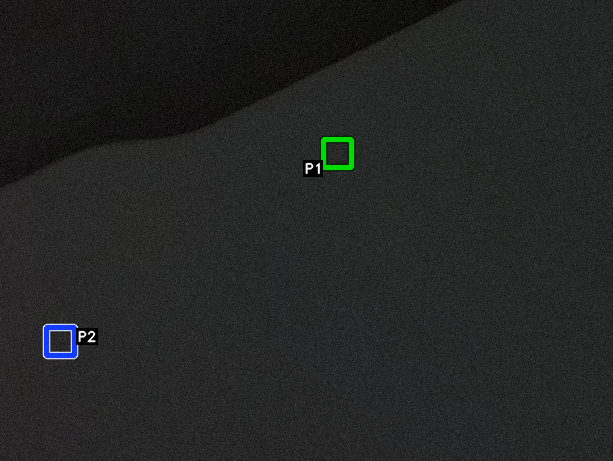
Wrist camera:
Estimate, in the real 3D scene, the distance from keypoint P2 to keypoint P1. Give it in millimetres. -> That's roughly 129 millimeters.
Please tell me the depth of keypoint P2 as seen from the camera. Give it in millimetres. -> I'd say 378 millimeters.
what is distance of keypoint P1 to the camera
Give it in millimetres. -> 416 millimeters, roughly.
